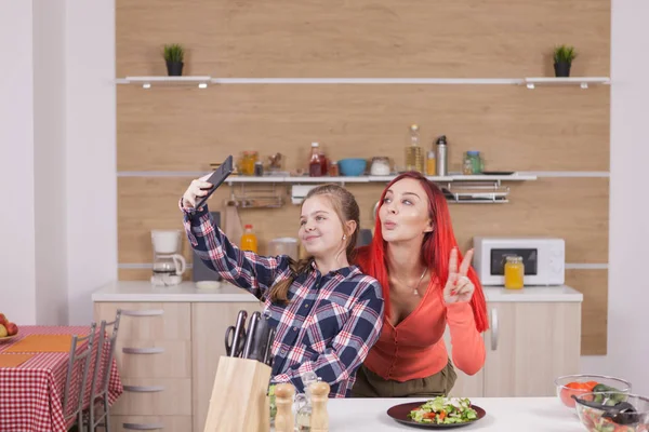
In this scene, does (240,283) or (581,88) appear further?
(581,88)

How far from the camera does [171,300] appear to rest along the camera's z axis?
4375mm

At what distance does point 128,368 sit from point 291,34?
193 cm

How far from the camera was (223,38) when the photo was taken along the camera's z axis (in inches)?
188

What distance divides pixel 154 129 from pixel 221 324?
3.81 feet

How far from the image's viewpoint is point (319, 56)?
15.7 feet

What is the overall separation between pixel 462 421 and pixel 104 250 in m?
3.10

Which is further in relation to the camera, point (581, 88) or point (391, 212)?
point (581, 88)

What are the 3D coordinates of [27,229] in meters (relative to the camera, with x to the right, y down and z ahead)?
(-1.44, 0.07, 4.36)

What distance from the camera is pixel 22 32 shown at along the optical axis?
432 cm

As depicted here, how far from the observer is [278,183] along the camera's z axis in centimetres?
483

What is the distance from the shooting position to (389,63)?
15.7ft

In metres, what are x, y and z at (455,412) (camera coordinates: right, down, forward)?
(0.32, 0.48, 2.20)

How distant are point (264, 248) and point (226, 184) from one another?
0.40m

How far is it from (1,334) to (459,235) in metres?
2.39

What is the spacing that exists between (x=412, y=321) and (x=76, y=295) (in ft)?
8.76

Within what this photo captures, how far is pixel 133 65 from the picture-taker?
15.7 ft

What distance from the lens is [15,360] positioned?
3.37 metres

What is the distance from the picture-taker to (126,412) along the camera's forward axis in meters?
4.36

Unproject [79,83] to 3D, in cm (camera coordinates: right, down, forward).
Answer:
(-131, -71, 479)

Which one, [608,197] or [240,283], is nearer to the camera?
[240,283]
